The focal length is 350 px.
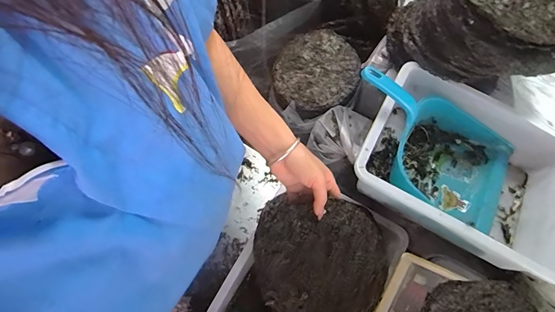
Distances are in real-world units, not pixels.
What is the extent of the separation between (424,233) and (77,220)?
64.3 cm

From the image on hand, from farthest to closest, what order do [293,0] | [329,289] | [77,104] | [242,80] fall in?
[293,0], [329,289], [242,80], [77,104]

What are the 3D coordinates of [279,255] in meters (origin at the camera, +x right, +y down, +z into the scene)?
(0.003, 0.151, 0.530)

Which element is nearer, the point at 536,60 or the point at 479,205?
the point at 536,60

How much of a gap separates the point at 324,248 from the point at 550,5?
0.489 metres

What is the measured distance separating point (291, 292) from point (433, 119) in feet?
1.433

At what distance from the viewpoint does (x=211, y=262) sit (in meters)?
0.791

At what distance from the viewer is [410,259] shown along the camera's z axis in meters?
0.598

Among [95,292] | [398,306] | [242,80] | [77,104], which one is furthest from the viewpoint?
[398,306]

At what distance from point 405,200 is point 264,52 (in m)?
0.535

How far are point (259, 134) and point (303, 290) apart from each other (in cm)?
24.5

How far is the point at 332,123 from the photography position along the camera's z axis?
2.420ft

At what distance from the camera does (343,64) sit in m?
0.812

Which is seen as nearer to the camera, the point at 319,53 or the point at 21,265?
the point at 21,265

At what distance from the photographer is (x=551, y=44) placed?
1.631 ft

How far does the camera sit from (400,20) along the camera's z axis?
0.720 metres

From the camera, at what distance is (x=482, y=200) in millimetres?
654

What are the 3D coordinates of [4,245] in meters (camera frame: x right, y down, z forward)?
(-0.164, 0.054, 0.210)

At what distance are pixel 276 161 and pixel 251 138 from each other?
4.7 cm

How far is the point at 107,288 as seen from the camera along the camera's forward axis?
0.912 feet

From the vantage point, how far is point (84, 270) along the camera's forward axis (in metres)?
0.256

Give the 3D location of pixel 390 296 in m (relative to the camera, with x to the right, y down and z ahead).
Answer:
(0.190, 0.235, 0.585)

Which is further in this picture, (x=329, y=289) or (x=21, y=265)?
(x=329, y=289)
